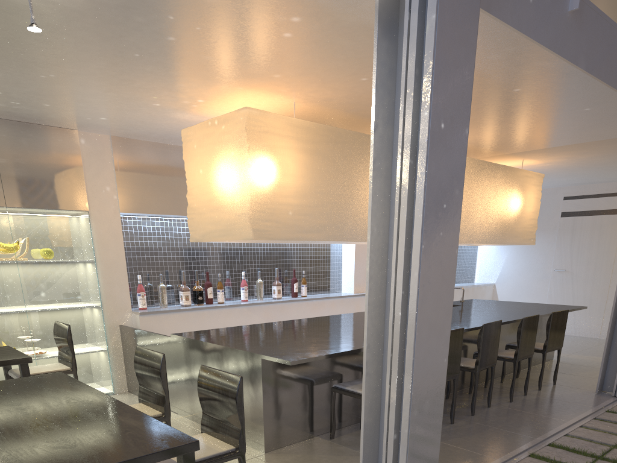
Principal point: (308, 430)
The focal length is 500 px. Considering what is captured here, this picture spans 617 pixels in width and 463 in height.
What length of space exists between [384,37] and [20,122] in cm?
176

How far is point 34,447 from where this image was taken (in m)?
1.04

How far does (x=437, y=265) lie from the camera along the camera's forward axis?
1.14 metres

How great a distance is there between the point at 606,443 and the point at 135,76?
2095 mm

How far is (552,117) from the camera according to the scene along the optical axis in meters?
2.05

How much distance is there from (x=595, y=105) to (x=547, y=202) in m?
2.75

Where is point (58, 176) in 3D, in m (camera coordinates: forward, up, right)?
(2.22, 1.13, -1.12)

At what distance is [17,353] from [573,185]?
4.38m

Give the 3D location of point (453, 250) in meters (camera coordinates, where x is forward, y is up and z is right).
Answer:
(1.17, 0.43, 0.34)

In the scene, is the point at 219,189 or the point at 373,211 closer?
the point at 373,211

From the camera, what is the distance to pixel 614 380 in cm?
259

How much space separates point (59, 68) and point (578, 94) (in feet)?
5.66

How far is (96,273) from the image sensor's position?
2.42 m

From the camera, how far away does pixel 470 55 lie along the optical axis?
104 centimetres

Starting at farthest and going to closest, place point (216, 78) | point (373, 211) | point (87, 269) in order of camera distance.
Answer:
point (87, 269) > point (216, 78) > point (373, 211)

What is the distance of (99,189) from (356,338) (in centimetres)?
145

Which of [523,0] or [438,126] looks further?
[523,0]

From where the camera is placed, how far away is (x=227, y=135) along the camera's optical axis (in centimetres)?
175

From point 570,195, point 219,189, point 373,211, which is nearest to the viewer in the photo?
point 373,211

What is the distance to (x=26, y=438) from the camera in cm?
109

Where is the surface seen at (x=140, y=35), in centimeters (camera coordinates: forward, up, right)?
(126, 101, -43)

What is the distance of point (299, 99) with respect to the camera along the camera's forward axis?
180 cm

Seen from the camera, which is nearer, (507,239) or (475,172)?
(475,172)
